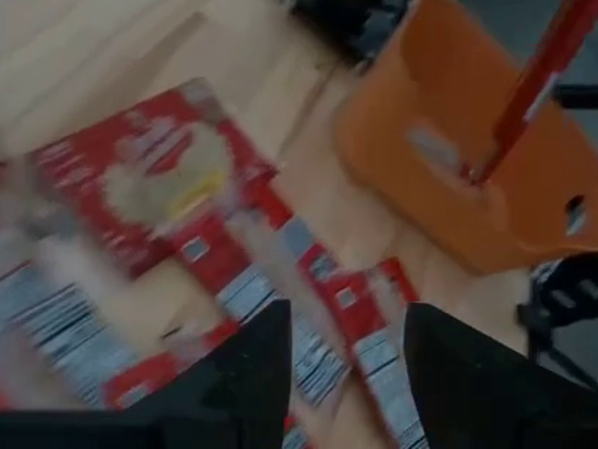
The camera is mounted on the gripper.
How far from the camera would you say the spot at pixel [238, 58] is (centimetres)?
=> 46.1
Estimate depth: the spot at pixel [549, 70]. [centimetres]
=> 31.3
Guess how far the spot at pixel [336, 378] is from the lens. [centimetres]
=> 34.6
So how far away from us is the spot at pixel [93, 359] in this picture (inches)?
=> 10.4
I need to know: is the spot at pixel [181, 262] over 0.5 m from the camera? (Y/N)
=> N
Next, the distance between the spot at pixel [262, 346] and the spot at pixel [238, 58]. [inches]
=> 16.8
